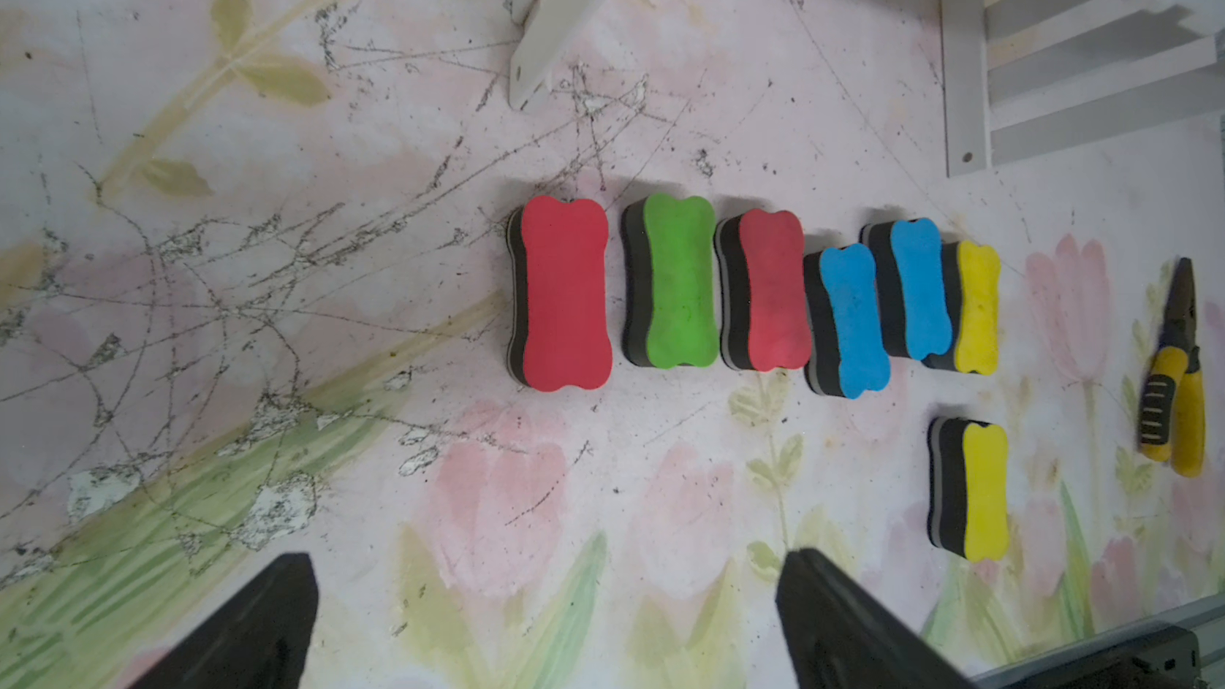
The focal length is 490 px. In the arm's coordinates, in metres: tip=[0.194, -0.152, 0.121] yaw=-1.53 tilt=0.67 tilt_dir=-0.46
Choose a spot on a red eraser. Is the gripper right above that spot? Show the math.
Red eraser: pixel (559, 234)
Spot straight below the gripper: (452, 466)
Gap right in the image: about 0.036 m
Gap up in the image: about 0.085 m
Image right, in the arm's axes = (cos(yaw), sin(yaw)) = (cos(-1.53), sin(-1.53)) = (0.041, -0.999)
Image up, in the arm's axes = (-sin(yaw), cos(yaw)) = (0.999, 0.041)
Move = gap right * image right + gap up * image up = 0.036 * (0.041, -0.999) + 0.085 * (0.999, 0.041) = (0.086, -0.032) m
Target = tip + move = (0.194, -0.152) + (0.086, -0.032) = (0.280, -0.184) m
Length of the move = sqrt(0.086^2 + (-0.032)^2) = 0.092 m
Lined up (within 0.02 m)? 0.092 >= 0.02, so no
